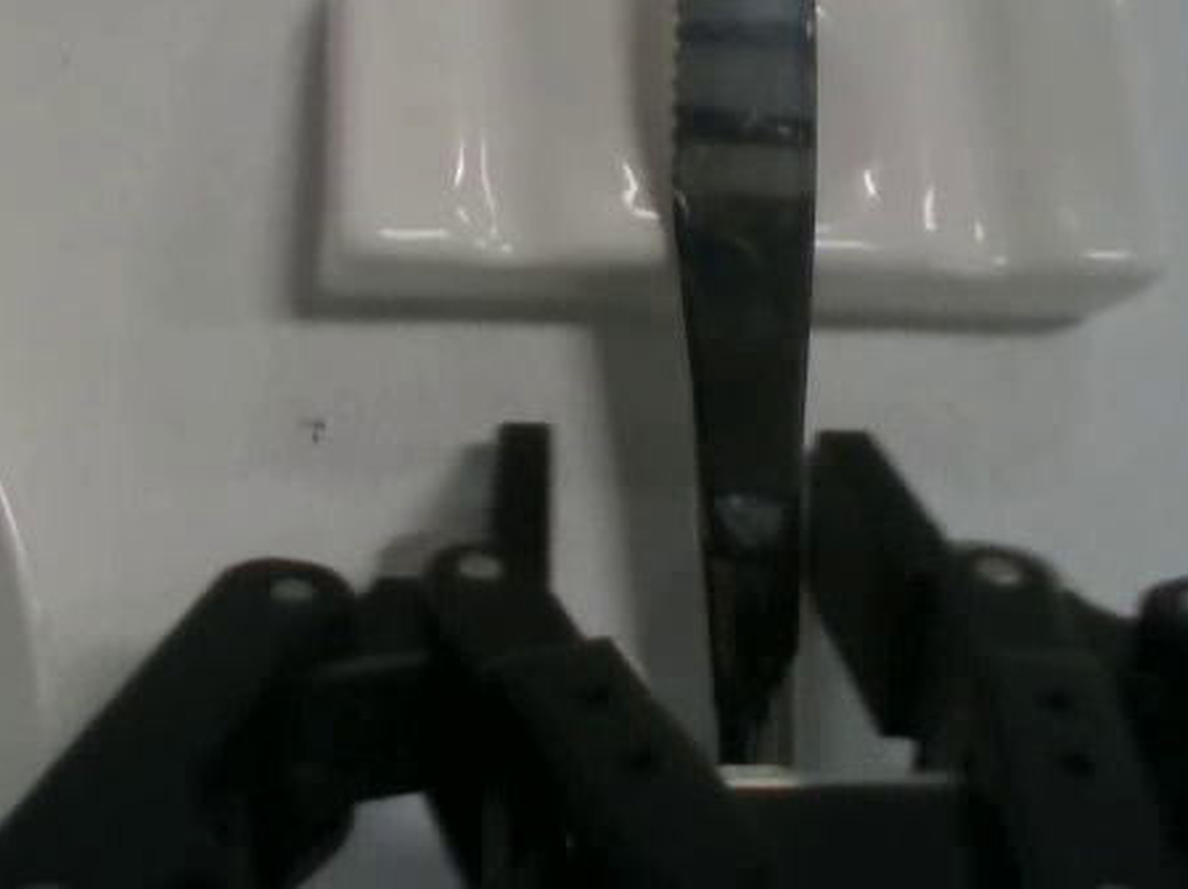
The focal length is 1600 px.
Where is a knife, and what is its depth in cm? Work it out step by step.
Pixel: (747, 252)
Endpoints: (678, 252), (813, 252)
Apparent span = 813 − 678 = 135 px
Physical span ≈ 1.6 cm
Depth = focal length × physical span ÷ apparent span = 1600 × 1.6 ÷ 135 = 19.0 cm
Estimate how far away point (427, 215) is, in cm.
20.0
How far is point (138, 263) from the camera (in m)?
0.21
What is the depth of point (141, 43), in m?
0.22
